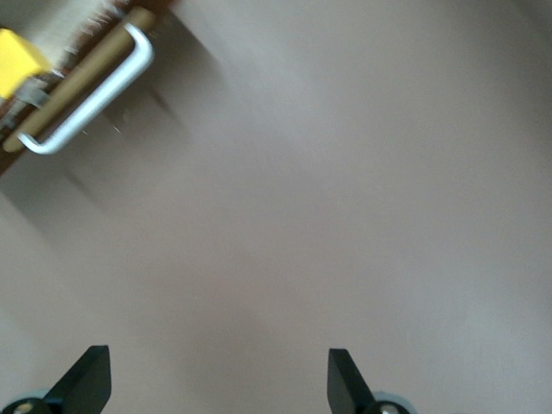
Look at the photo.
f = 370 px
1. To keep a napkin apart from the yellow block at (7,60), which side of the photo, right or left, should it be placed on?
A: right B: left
A
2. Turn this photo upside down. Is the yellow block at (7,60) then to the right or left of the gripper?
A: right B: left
A
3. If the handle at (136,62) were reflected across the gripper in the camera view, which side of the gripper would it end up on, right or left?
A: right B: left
A
